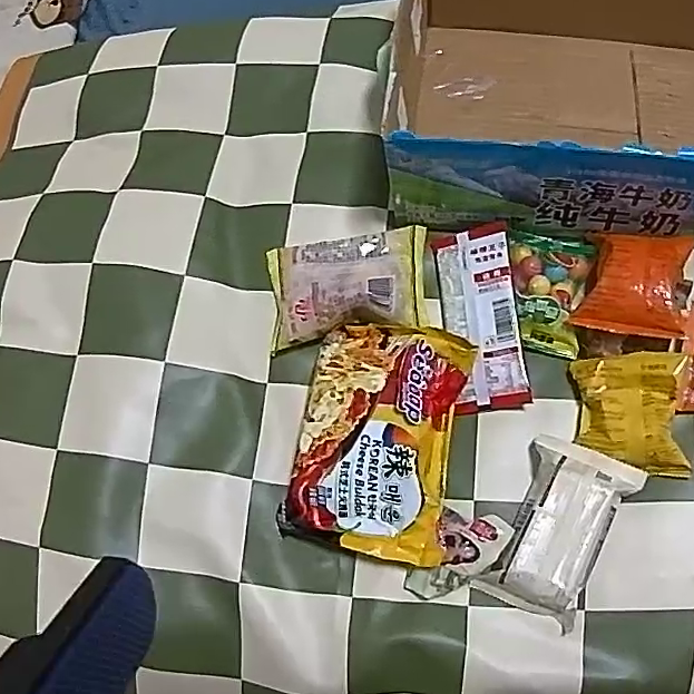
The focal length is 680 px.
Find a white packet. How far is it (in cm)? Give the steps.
Location: (565, 525)
Opposite edges: (513, 605), (593, 450)
Span in pixels = √((593 − 513)² + (605 − 450)²) = 174 px
Physical span ≈ 9.9 cm
Depth = focal length × physical span ÷ span in pixels = 680 × 9.9 ÷ 174 = 38.7 cm
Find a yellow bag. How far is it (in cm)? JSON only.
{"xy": [626, 413], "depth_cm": 39.4}
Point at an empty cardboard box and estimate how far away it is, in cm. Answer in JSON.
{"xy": [609, 96], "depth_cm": 51.4}
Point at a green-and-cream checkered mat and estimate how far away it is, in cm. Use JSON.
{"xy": [119, 319], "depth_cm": 41.6}
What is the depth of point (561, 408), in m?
0.41
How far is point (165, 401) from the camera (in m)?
0.40
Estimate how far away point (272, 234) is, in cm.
45.8
